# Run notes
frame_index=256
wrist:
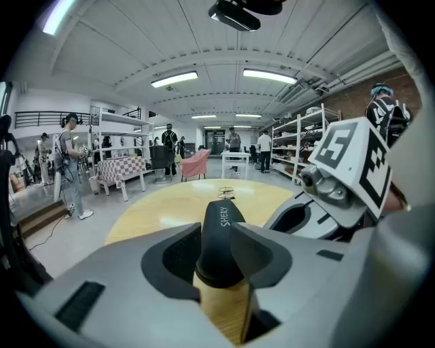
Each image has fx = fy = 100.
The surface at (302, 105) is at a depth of 259 centimetres.
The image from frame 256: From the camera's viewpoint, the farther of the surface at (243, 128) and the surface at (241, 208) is the surface at (243, 128).
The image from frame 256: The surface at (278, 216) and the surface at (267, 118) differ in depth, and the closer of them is the surface at (278, 216).
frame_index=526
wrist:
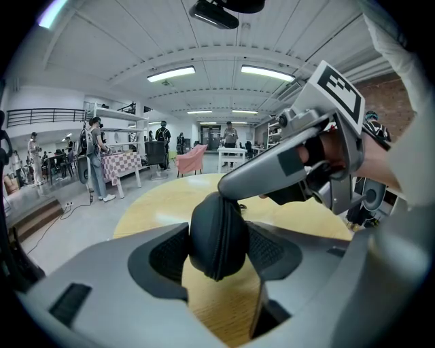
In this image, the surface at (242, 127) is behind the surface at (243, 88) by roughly 242 centimetres.
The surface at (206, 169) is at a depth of 366 centimetres.
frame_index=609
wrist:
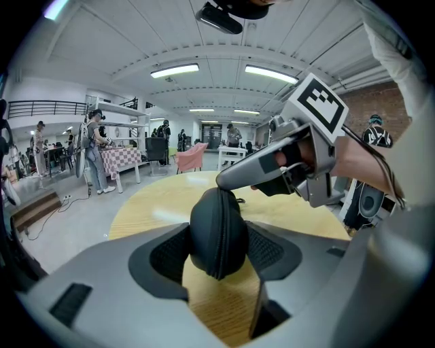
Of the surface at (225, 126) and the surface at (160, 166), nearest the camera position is the surface at (160, 166).
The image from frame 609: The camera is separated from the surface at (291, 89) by 224 centimetres.
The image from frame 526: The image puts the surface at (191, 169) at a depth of 226 centimetres.
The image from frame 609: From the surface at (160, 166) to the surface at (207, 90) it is 325 centimetres.
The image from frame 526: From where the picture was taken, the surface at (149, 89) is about 256 centimetres away.
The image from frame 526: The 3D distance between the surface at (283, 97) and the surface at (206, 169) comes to 371 centimetres.
